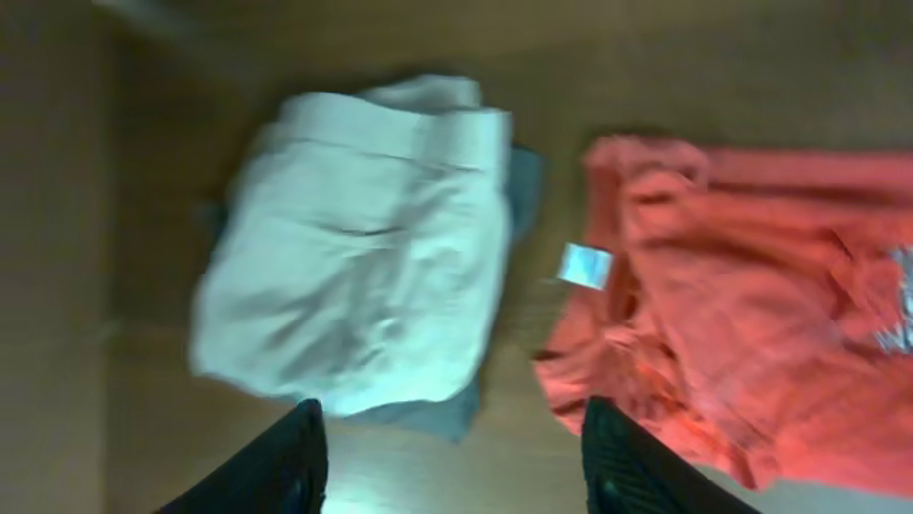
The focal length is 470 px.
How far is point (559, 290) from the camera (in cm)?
41.3
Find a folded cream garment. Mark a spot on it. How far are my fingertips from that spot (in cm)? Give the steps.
Where the fingertips would meet: at (452, 422), depth ≈ 9.5 cm
Folded cream garment: at (357, 244), depth ≈ 40.4 cm
Ahead = object depth - fingertip depth = 40.4 - 9.5 = 30.9 cm
Right of the fingertips ≈ -8.6 cm
Down from the fingertips ≈ -4.5 cm
Distance = sqrt(ahead^2 + right^2 + down^2) = sqrt(30.9^2 + (-8.6)^2 + (-4.5)^2) = 32.4 cm
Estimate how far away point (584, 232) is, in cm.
40.9
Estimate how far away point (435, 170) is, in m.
0.36
